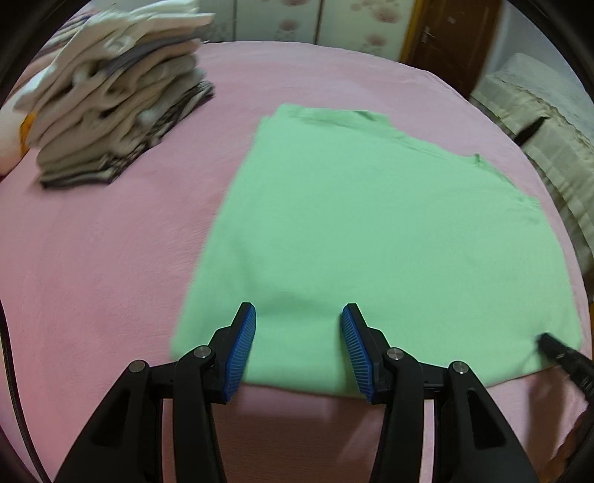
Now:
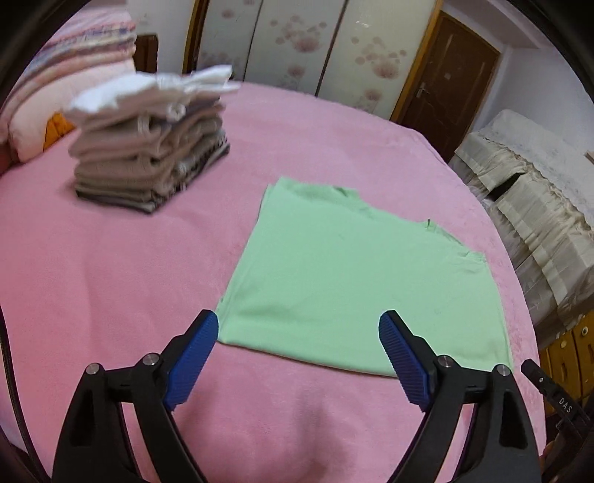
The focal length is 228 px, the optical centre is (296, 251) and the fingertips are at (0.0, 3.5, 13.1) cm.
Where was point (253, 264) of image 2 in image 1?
[240, 224]
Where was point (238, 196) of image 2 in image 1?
[223, 135]
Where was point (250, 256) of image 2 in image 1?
[234, 211]
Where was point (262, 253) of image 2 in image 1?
[255, 204]
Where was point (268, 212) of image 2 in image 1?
[263, 147]
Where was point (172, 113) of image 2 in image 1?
[112, 47]
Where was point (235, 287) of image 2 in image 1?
[209, 269]
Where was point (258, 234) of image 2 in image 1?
[247, 177]
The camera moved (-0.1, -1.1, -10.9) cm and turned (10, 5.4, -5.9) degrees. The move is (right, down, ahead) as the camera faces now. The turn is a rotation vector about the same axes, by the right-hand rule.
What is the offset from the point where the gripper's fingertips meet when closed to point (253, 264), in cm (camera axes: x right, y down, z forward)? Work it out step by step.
In image 1: (240, 224)
Lens distortion: small
Corrected for the turn = (240, 224) rotated by (-10, -5.4, 5.9) degrees = (218, 257)
Shift in x = 218 − 253 = -35 px
Pixels from centre = 218 − 296 = -78 px
Depth = (focal length × move right − pixels from centre × move ahead) ÷ shift = (228 × (-0.1) − (-78) × (-10.9)) ÷ (-35) = (-22.8 − 850.2) ÷ (-35) = -873 ÷ (-35) = 24.9 cm
Right of the camera = (x − centre x) × depth ÷ focal length = (253 − 296) × 24.9 ÷ 228 = -4.7 cm
Down from the camera = (y − centre y) × depth ÷ focal length = (264 − 251) × 24.9 ÷ 228 = 1.4 cm
Offset = (right, down, depth) − fingertips = (-4.7, 1.4, 24.9) − (0.0, 3.5, 13.1) = (-4.7, -2.1, 11.8) cm
Between the fingers? no
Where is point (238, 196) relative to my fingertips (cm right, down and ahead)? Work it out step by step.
In image 1: (223, 135)
Lens distortion: too large to triangulate
Depth by eye ≈ 34.0 cm
Right of the camera ≈ -8.9 cm
Down from the camera ≈ -8.6 cm
Offset = (right, down, depth) − fingertips = (-8.9, -8.6, 34.0) − (0.0, 3.5, 13.1) = (-8.9, -12.1, 20.9) cm
Between the fingers? no
